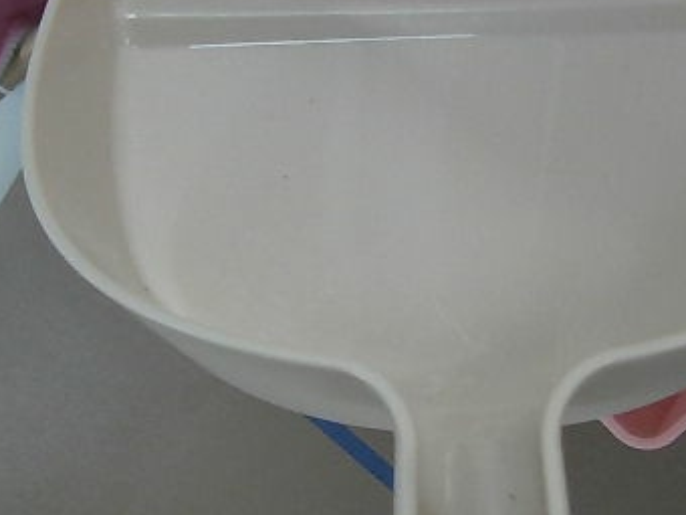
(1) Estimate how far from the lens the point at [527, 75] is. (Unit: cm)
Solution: 23.4
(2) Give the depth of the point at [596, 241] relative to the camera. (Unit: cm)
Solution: 21.6
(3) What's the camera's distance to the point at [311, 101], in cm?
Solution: 23.8
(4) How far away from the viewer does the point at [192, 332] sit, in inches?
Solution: 6.1
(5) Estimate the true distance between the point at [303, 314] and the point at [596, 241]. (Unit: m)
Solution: 0.070
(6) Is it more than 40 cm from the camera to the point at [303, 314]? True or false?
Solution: false
